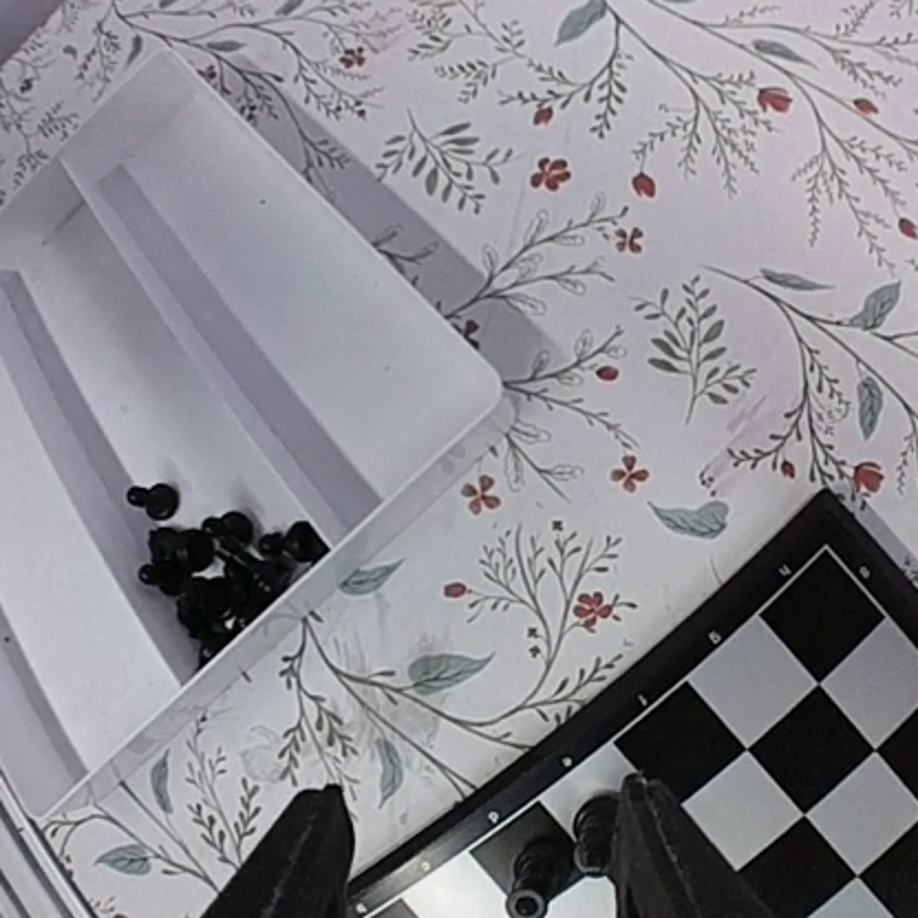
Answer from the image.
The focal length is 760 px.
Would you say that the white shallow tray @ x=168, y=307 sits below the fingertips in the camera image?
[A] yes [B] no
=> B
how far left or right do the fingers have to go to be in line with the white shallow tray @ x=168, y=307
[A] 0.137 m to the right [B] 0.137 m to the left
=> B
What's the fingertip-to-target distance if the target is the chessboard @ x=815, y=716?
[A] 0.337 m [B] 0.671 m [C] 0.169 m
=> C
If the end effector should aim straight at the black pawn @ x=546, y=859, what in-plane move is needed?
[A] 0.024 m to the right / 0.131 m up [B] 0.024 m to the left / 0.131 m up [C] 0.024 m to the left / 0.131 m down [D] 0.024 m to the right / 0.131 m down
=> D
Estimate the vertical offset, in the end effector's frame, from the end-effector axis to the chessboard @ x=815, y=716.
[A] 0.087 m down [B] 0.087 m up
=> A
